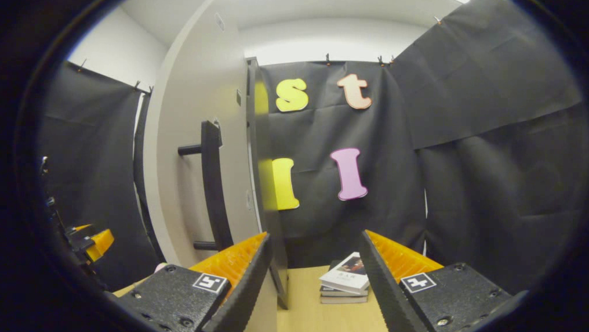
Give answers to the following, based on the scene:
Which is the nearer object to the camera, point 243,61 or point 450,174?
point 243,61

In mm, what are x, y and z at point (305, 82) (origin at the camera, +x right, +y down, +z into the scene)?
(53, -562, 996)

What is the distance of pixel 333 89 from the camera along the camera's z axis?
3.166 ft

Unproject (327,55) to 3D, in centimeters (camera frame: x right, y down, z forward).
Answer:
(19.4, -82.3, 99.4)

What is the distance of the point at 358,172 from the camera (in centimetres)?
86.5

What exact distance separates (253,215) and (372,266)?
0.352m

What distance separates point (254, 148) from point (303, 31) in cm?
126.3

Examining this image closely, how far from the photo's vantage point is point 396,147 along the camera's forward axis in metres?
0.831

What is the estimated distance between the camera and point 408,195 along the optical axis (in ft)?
2.592

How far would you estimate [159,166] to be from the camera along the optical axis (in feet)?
0.341

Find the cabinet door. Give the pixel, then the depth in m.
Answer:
(191, 123), 0.160 m

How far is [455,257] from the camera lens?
498 mm

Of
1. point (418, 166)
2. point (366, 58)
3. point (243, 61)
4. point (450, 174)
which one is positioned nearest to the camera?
point (243, 61)

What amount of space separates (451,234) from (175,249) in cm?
95.3

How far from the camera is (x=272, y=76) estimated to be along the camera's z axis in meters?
1.018

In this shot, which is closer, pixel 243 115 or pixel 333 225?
pixel 243 115

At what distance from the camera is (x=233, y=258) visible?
10.4cm

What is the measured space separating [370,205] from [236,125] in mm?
768
